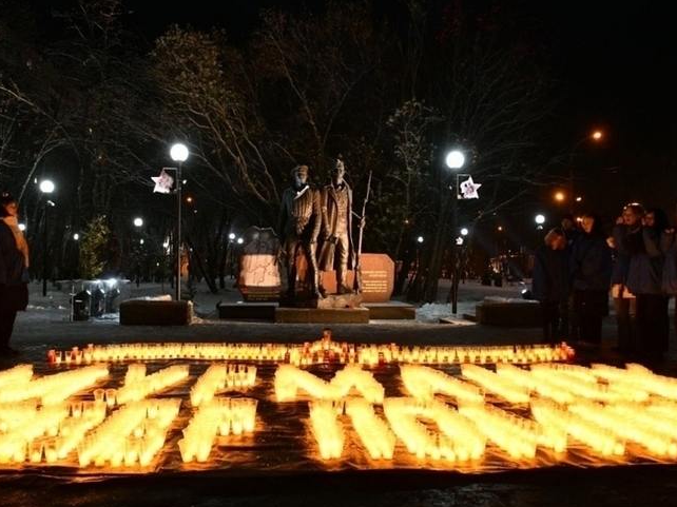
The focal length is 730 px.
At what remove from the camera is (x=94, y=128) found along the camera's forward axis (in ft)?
87.7

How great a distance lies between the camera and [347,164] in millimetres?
25065

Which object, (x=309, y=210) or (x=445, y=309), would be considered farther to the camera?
(x=445, y=309)

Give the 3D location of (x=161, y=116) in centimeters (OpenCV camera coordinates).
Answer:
(-569, -442, 2361)

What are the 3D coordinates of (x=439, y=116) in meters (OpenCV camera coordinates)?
(3.56, -4.85, 25.94)

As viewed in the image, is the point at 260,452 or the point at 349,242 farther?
the point at 349,242

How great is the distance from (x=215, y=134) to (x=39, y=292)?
9731 mm

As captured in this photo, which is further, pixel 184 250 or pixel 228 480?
pixel 184 250

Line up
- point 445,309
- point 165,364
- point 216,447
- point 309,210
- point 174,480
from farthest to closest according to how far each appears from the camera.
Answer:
point 445,309, point 309,210, point 165,364, point 216,447, point 174,480

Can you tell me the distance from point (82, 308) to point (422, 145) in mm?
13741

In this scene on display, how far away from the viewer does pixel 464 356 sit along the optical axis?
9.21 m

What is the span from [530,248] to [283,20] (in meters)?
30.8

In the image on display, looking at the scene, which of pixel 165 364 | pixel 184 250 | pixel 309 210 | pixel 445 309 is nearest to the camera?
pixel 165 364

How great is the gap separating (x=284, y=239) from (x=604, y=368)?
9008mm

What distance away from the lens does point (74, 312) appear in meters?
15.3

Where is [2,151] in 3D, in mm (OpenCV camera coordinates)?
(-12444, -3790, 27145)

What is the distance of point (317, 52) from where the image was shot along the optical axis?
78.9 feet

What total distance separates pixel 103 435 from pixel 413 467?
76.6 inches

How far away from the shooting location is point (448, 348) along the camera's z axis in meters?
9.78

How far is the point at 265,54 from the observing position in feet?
79.2

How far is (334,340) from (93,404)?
6.20 metres

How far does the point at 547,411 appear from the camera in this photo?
5.44m

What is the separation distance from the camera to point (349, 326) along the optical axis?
14.2 metres
